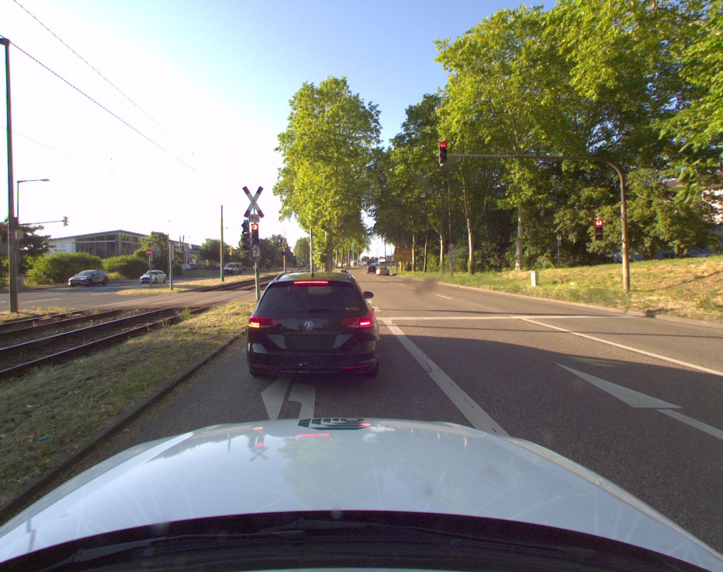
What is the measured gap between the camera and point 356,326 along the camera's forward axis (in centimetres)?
484

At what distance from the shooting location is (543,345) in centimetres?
795

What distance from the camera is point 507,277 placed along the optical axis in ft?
99.3

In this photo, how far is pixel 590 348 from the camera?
7.70m

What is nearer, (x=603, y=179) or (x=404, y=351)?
(x=404, y=351)

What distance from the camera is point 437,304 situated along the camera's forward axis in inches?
629

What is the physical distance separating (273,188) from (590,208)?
44.0 meters

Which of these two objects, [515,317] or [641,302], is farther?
[641,302]

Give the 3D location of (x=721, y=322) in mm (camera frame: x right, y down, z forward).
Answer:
(8445, 814, 10471)

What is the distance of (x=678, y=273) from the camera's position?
1699 centimetres

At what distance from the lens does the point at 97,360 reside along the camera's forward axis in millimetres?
6076

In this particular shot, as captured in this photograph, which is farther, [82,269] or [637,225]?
[82,269]

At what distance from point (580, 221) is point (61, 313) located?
99.0 feet

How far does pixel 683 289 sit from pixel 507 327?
863cm

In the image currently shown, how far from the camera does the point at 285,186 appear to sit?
5701 cm

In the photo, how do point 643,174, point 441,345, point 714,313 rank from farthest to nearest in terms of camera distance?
point 643,174 > point 714,313 > point 441,345

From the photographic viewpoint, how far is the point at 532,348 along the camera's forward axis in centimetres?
771

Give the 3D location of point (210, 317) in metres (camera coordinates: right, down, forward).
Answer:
(-4.27, 0.86, 11.02)

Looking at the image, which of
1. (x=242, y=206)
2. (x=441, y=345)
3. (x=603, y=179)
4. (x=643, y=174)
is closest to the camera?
(x=441, y=345)

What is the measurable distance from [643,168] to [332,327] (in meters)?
30.8

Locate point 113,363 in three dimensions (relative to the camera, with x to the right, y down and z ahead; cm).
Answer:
(-377, 115, 585)

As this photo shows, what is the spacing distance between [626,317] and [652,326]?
1.78 m

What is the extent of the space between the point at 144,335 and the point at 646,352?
10.2m
